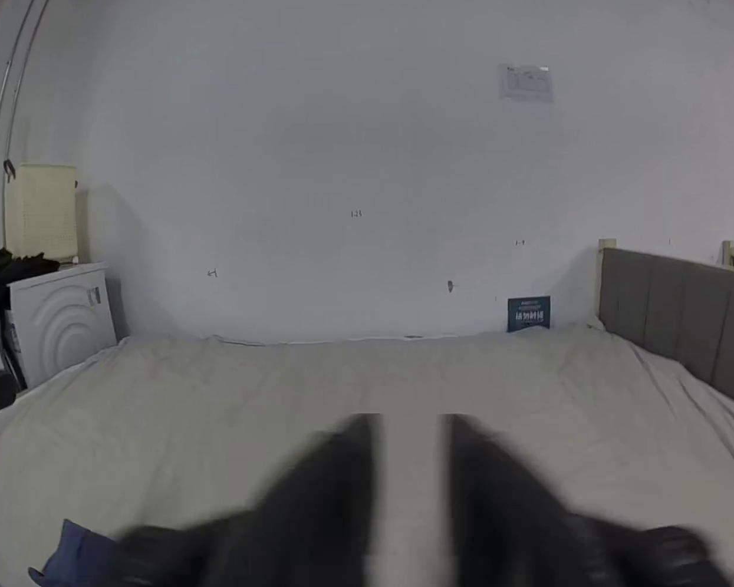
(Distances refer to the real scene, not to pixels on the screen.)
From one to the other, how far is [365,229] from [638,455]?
3.527 feet

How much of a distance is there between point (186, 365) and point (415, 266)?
0.880m

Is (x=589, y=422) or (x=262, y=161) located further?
(x=262, y=161)

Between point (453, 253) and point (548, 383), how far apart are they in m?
0.619

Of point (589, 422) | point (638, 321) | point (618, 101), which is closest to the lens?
point (589, 422)

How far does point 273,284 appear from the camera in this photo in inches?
51.52

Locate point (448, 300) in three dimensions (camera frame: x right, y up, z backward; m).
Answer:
(0.303, -0.027, -1.226)

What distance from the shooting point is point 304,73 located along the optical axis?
1126 millimetres

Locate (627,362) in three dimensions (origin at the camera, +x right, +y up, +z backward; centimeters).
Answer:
(69.0, -19.9, -70.2)

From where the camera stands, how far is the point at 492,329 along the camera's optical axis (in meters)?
1.222

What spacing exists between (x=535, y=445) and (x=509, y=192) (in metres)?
0.919

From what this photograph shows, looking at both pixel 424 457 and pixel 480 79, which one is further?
pixel 480 79

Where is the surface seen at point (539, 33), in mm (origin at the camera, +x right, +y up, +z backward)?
(662, 1061, -955)

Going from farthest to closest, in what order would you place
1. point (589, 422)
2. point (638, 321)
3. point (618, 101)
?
point (618, 101) → point (638, 321) → point (589, 422)

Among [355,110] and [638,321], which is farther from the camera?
[355,110]

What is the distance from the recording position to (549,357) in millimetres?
865

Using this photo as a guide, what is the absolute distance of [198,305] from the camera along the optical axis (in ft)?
4.537

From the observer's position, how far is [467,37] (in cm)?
101.0

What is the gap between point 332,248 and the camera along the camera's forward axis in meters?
1.248

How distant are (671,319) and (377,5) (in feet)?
4.988

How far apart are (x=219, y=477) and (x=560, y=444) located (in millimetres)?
612

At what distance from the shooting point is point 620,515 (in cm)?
31.2

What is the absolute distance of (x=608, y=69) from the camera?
931 mm
